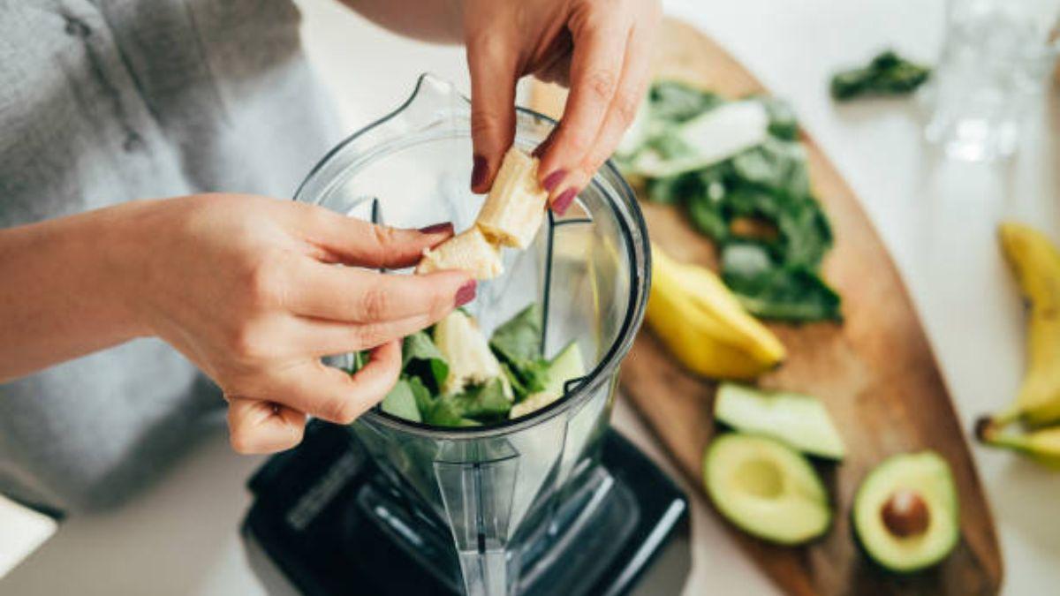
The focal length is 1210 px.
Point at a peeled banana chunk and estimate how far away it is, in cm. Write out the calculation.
Position in the image: (495, 222)
Endpoints: (428, 273), (537, 162)
Size in the image = sqrt((537 - 428)**2 + (273 - 162)**2) = 156 px
Real size ~ 7.8 cm
Distance from the camera = focal length * real size / size in the image = 1210 * 7.8 / 156 = 60.5 cm
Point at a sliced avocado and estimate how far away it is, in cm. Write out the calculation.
Position in the image: (765, 488)
Endpoints: (707, 448), (826, 529)
Size in the image = sqrt((826 - 707)**2 + (529 - 448)**2) = 144 px
Real size ~ 10.0 cm
Distance from the camera = focal length * real size / size in the image = 1210 * 10.0 / 144 = 84.0 cm
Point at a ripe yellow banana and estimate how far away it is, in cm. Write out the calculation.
Position in the image: (707, 322)
Endpoints: (652, 275), (764, 371)
Size in the image = sqrt((764 - 652)**2 + (371 - 275)**2) = 148 px
Real size ~ 10.8 cm
Distance from the camera = focal length * real size / size in the image = 1210 * 10.8 / 148 = 88.3 cm
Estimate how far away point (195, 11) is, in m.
0.68
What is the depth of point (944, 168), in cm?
102.7
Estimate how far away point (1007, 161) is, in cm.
102.4
